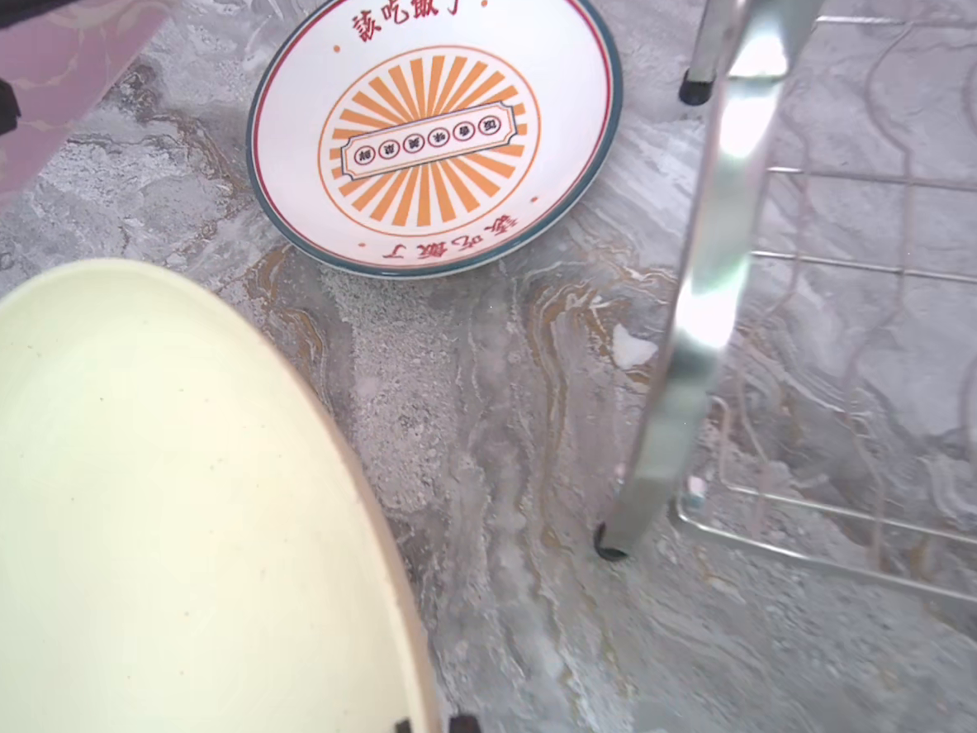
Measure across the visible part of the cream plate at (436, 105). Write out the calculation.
Actual span: about 19.8 cm
Opposite edges: (259, 195), (610, 38)
Span in pixels = sqrt((610 - 259)^2 + (195 - 38)^2) = 385 px
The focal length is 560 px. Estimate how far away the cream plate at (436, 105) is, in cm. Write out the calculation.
Distance from the camera = focal length * actual span / span in pixels = 560 * 19.8 / 385 = 28.8 cm
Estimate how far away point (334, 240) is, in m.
0.29
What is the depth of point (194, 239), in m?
0.32
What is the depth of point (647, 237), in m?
0.28
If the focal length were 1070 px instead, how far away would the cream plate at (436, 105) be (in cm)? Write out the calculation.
Distance from the camera = focal length * actual span / span in pixels = 1070 * 19.8 / 385 = 55.0 cm
